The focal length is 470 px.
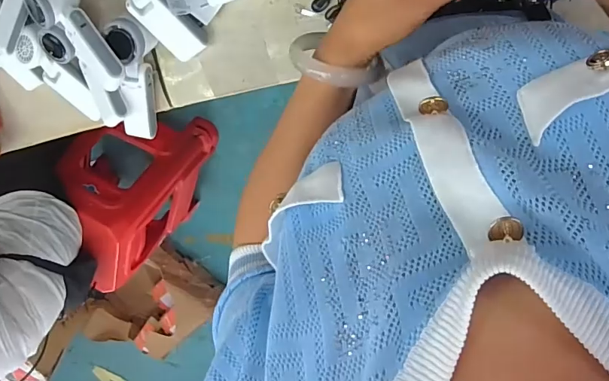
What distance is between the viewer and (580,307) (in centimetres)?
15.4

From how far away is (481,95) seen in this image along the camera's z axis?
23.6cm

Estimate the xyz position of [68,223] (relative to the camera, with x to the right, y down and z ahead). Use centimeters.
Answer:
(-55.3, 8.8, 99.1)

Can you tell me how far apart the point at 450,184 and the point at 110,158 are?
151.6cm

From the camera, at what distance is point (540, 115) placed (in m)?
0.204

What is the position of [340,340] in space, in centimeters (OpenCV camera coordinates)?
(1.6, 7.2, 21.5)

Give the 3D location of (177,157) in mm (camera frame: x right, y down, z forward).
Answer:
(-351, -86, 1252)

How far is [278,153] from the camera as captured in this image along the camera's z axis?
366 millimetres

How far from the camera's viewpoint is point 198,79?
55.7cm

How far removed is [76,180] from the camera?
3.647ft

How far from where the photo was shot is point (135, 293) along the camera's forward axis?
71.85 inches

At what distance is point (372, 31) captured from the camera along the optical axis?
12.30 inches

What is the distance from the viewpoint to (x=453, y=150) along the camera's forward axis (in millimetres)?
220
